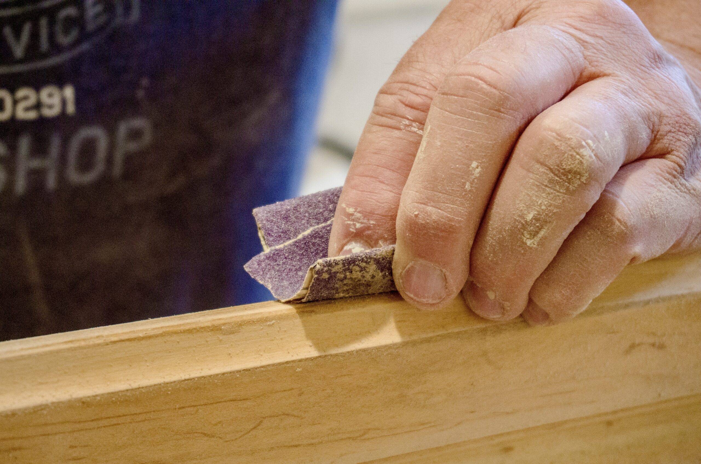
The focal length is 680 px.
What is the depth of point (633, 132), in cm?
16.6
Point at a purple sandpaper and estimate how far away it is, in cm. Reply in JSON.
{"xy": [309, 254], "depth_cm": 18.4}
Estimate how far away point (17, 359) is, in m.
0.145
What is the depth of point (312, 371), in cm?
16.0
